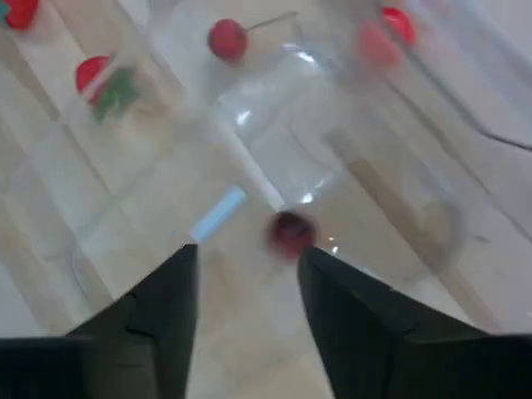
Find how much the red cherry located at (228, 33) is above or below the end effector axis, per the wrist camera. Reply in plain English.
The up/down offset of the red cherry located at (228, 33) from the tool axis, in the end effector's frame, is 7.2 centimeters up.
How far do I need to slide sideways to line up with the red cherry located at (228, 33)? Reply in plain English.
The lateral move that lines the hand up with the red cherry located at (228, 33) is 0.7 centimeters left.
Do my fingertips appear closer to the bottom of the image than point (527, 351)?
No.
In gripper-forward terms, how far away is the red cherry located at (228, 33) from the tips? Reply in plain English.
The fingertips would draw level with the red cherry located at (228, 33) after a forward move of 12.5 centimeters.
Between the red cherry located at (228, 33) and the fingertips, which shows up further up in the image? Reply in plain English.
In the image, the red cherry located at (228, 33) appears further up.
